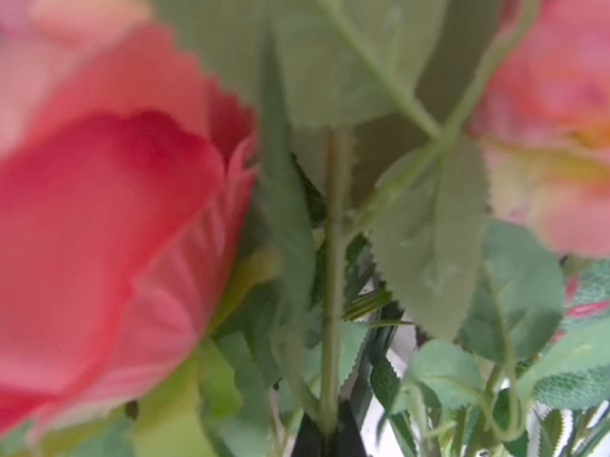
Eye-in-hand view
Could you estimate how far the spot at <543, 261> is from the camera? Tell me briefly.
The camera is 71 millimeters from the spot at <543, 261>.
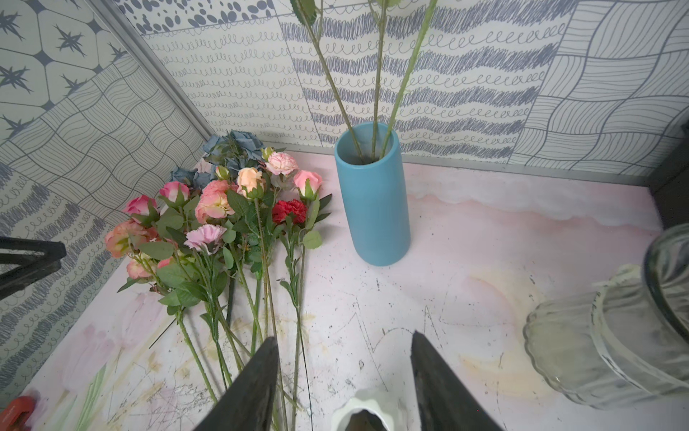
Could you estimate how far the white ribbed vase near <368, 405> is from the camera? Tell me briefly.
The camera is 172 millimeters from the white ribbed vase near <368, 405>.
